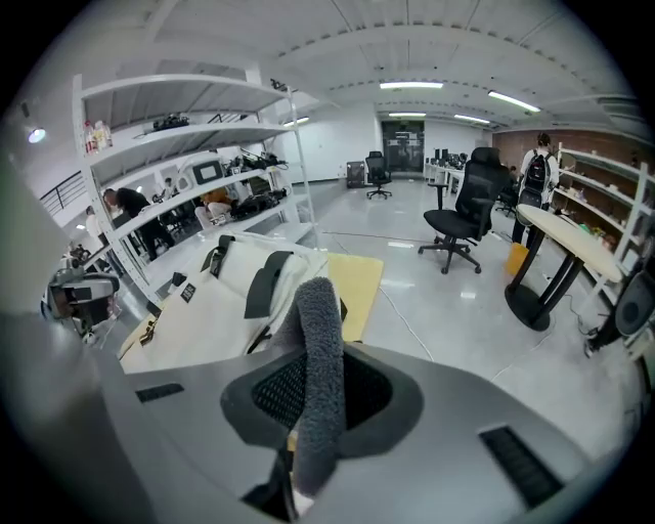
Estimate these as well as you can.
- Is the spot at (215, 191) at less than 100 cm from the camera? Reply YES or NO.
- NO
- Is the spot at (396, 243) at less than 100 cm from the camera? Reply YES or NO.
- NO
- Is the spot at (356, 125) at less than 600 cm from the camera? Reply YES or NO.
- YES
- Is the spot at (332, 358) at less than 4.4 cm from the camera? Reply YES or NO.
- NO
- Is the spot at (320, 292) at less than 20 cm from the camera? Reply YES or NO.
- YES
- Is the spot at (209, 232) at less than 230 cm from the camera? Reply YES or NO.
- YES
